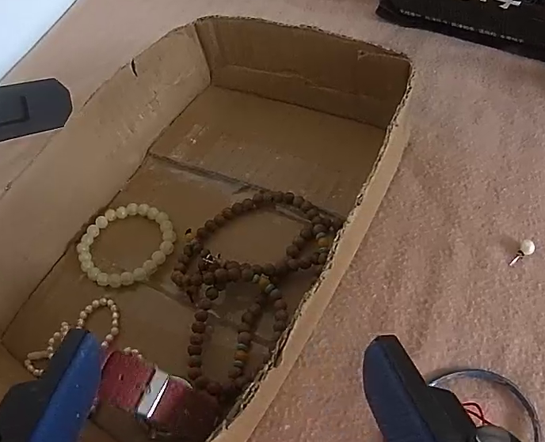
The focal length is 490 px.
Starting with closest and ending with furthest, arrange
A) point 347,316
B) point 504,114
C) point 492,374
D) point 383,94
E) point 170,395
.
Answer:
1. point 170,395
2. point 492,374
3. point 347,316
4. point 383,94
5. point 504,114

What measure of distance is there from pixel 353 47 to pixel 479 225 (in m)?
0.13

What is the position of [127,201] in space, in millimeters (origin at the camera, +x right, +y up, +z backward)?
(-93, 13, -304)

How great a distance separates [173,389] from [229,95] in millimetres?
237

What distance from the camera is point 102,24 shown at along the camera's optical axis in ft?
1.53

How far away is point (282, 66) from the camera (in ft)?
1.04

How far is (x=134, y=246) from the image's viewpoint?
0.28 metres

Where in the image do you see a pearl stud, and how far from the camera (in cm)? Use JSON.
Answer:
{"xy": [524, 251], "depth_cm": 24.2}

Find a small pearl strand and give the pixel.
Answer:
(96,315)

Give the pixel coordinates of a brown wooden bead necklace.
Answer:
[254,268]

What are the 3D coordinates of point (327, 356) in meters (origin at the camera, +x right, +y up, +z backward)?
(0.027, -0.065, -0.230)

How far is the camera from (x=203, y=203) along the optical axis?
29.2 centimetres

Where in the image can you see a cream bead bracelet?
(127, 244)

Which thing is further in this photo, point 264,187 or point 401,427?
point 264,187

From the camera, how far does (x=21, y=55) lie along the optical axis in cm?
47.1

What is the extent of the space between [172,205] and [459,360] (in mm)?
188

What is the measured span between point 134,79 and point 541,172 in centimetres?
27.0

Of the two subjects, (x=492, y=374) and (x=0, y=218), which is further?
(x=0, y=218)

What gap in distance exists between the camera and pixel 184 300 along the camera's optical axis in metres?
0.25

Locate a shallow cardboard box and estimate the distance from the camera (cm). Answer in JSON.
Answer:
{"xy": [277, 367], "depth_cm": 17.2}

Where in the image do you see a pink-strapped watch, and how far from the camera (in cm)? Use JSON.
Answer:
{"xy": [160, 390], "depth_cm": 16.9}

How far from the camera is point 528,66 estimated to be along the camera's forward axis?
33.4 cm

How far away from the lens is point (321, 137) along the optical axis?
1.020ft
